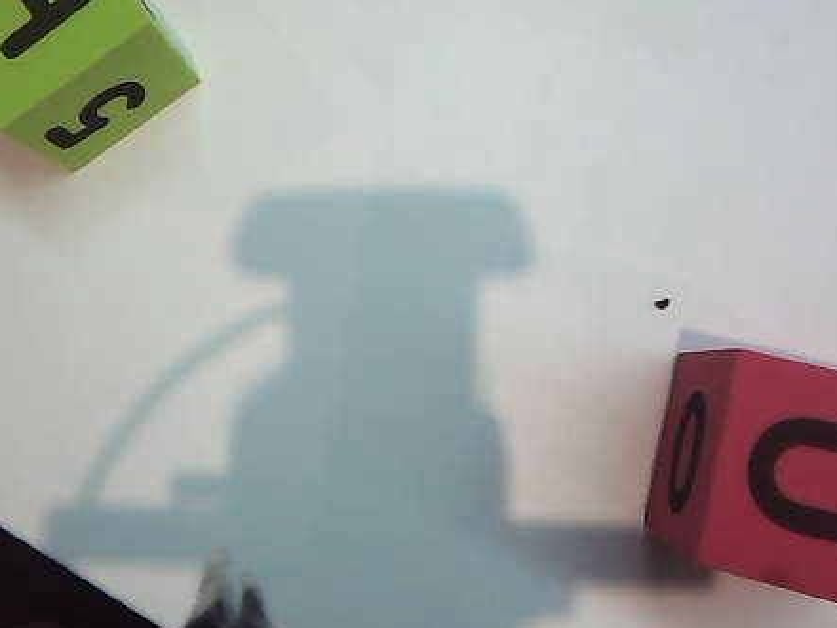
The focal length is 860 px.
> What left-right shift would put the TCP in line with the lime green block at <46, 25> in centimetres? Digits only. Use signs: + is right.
-6.6
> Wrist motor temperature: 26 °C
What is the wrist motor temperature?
The wrist motor temperature is 26 °C.
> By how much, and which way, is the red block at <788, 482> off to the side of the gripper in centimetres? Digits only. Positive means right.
11.4
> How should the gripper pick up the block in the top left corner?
Move so the whole block is in view, then line the jaws up with two opposite sides and close gently.
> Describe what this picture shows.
Two coloured blocks with dark characters on them sit on a pale surface, with a large shadow falling between them and a small black speck nearby.
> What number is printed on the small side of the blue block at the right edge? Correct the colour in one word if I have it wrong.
Red
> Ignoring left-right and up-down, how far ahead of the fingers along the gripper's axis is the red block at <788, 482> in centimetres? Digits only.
8.2
